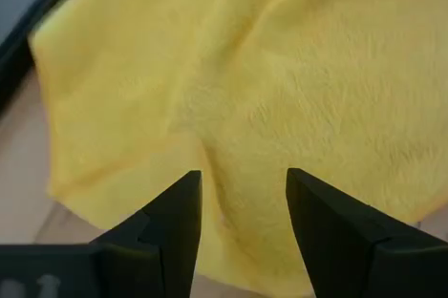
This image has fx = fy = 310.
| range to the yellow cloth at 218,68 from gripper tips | 7 cm. |
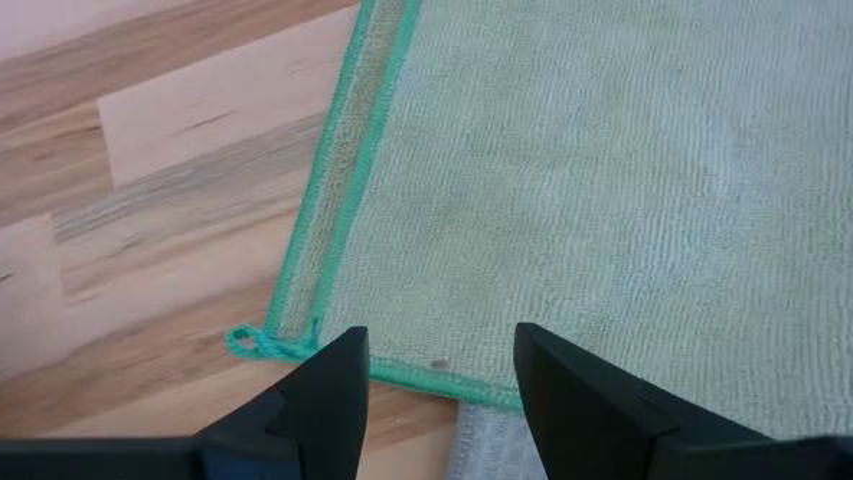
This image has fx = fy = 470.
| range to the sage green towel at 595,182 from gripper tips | 10 cm. |
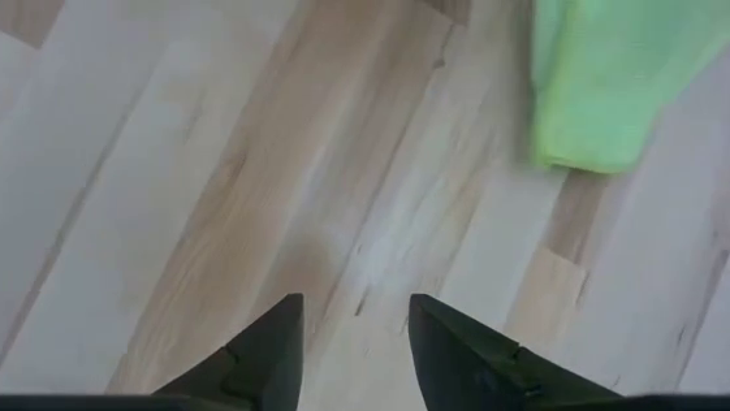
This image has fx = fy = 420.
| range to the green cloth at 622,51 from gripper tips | 22 cm. |
